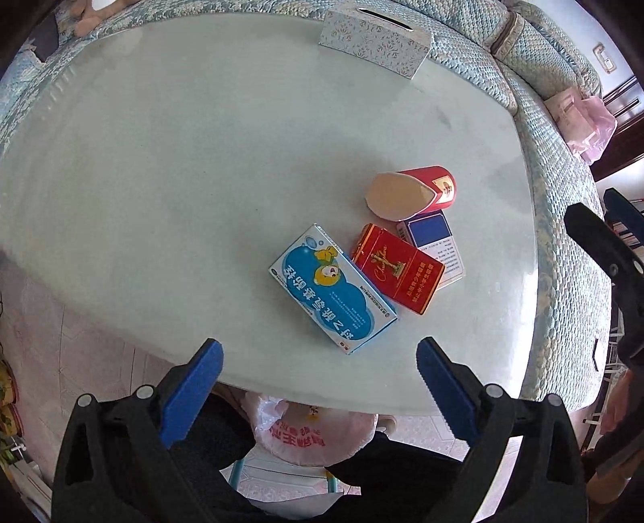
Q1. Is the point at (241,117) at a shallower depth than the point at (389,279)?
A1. no

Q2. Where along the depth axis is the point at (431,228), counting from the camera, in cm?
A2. 25.4 cm

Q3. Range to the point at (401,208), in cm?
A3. 22.1 cm

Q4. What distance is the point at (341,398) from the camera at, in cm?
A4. 23.3 cm

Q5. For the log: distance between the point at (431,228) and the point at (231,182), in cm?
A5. 22.8 cm

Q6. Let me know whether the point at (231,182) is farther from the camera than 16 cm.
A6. yes

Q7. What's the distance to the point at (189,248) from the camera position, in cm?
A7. 22.9 cm

